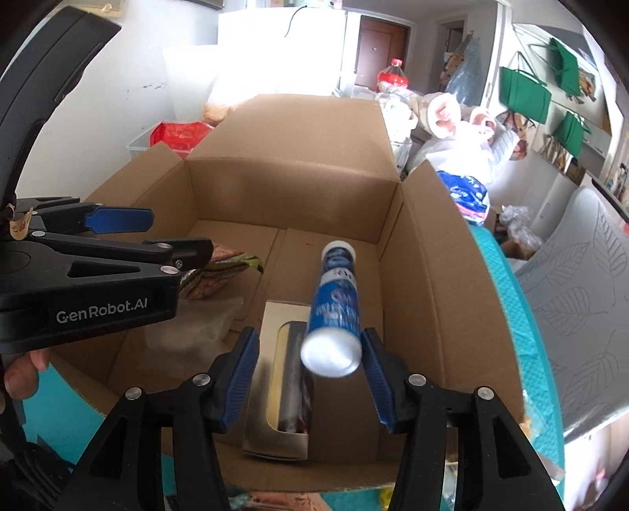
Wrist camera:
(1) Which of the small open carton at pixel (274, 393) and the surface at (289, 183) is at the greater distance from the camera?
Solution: The surface at (289, 183).
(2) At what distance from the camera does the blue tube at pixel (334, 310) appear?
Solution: 11.6 cm.
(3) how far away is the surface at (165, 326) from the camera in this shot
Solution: 18.4 cm.
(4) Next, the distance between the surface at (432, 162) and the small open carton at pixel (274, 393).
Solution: 38.3 cm.
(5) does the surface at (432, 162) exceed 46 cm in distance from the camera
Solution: Nope.
